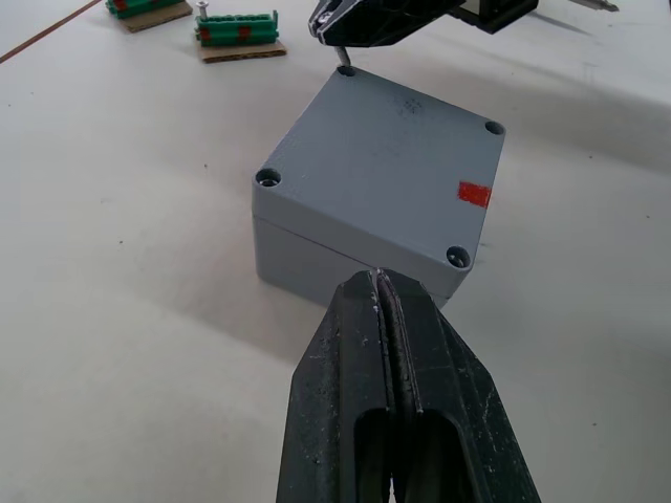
what depth is the surface at 238,79 at
A. 23.8 cm
B. 3.7 cm
C. 6.8 cm
D. 12.7 cm
Answer: A.
Please tell me the depth of the surface at 285,241 as seen from the camera.
A. 20.5 cm
B. 14.0 cm
Answer: B.
Can you measure the surface at 433,349 to the surface at 206,335?
A. 11.2 cm
B. 21.1 cm
Answer: A.
Which of the surface at 433,349 or the surface at 249,289 is the shorter distance from the camera?
A. the surface at 433,349
B. the surface at 249,289
Answer: A.
Find the depth of the surface at 496,66.
A. 29.3 cm
B. 44.9 cm
Answer: A.
